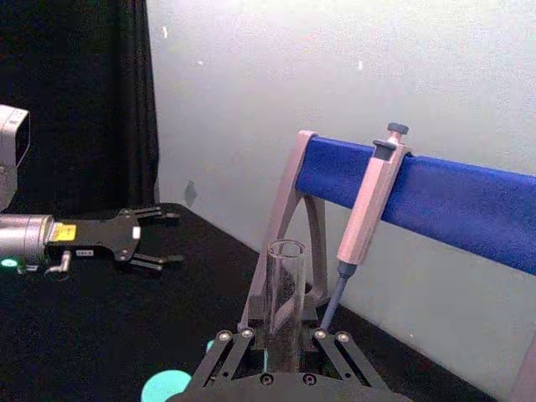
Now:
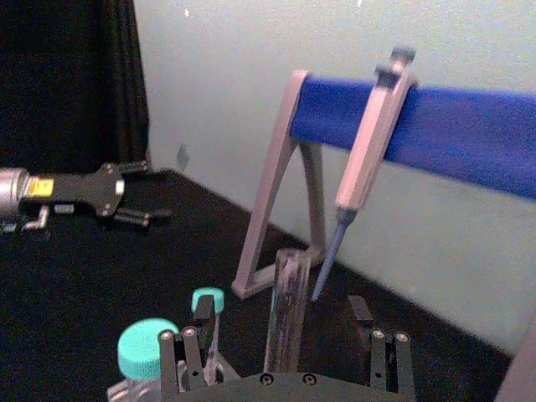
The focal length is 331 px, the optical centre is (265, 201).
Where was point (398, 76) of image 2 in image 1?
[393, 148]
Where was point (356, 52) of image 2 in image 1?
[357, 111]
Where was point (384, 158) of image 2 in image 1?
[382, 219]
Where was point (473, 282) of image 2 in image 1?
[469, 331]
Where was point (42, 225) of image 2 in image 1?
[65, 269]
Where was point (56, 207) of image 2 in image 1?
[77, 251]
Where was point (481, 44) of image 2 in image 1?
[468, 115]
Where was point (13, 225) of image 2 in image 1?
[35, 267]
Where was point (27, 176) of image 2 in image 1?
[52, 222]
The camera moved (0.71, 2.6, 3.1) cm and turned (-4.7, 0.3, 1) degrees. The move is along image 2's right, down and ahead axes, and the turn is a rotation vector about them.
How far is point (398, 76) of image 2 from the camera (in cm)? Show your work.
Same point in image 1: (393, 148)
Lens distortion: small
With the camera's turn undone = (393, 148) rotated by (4.7, -0.3, -1) degrees = (392, 118)
Shift in y = 118 - 76 = 42 px
Pixels from centre = 118 - 201 = -83 px
Depth = (focal length * move down - pixels from centre * move ahead) / shift = (331 * 2.6 - (-83) * 3.1) / 42 = (860.6 - (-257.3)) / 42 = 1117.9 / 42 = 26.6 cm
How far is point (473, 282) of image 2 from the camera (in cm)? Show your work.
Same point in image 1: (469, 331)
Lens distortion: small
With the camera's turn undone = (469, 331) rotated by (4.7, -0.3, -1) degrees = (463, 297)
Shift in y = 297 - 282 = 15 px
Pixels from centre = 297 - 201 = 96 px
Depth = (focal length * move down - pixels from centre * move ahead) / shift = (331 * 2.6 - 96 * 3.1) / 15 = (860.6 - 297.6) / 15 = 563 / 15 = 37.5 cm
